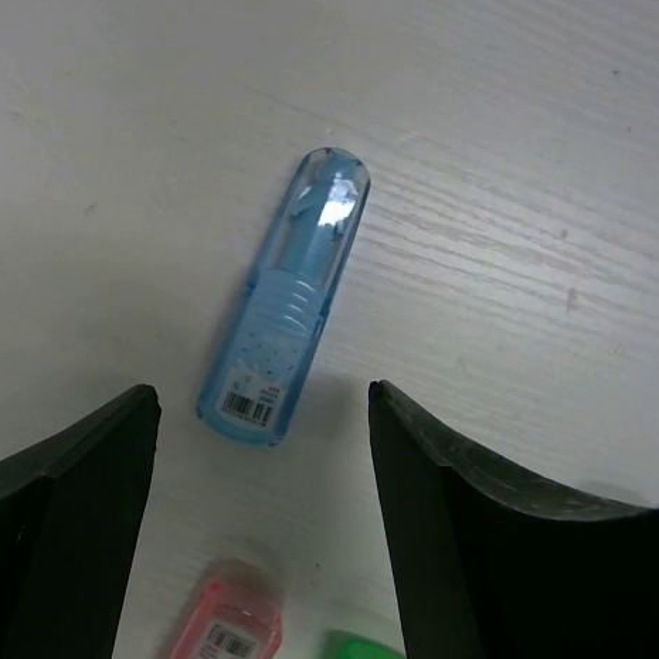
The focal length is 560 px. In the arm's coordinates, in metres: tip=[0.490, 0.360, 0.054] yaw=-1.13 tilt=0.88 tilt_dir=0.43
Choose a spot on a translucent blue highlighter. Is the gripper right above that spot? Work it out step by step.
Translucent blue highlighter: pixel (286, 312)
Where the gripper would land: (262, 394)
Offset right in the picture ≈ 0.007 m
Offset up in the picture ≈ 0.022 m
Picture right, in the arm's axes = (cos(yaw), sin(yaw)) = (cos(-1.13), sin(-1.13)) = (0.427, -0.904)
Picture up, in the arm's axes = (-sin(yaw), cos(yaw)) = (0.904, 0.427)
Move = offset right × picture right + offset up × picture up = 0.007 × (0.427, -0.904) + 0.022 × (0.904, 0.427) = (0.023, 0.003) m
Target = tip + move = (0.490, 0.360) + (0.023, 0.003) = (0.513, 0.363) m
Distance to move = √(0.023² + 0.003²) = 0.023 m
Lined up (within 0.02 m)? 0.023 ≥ 0.02, so no
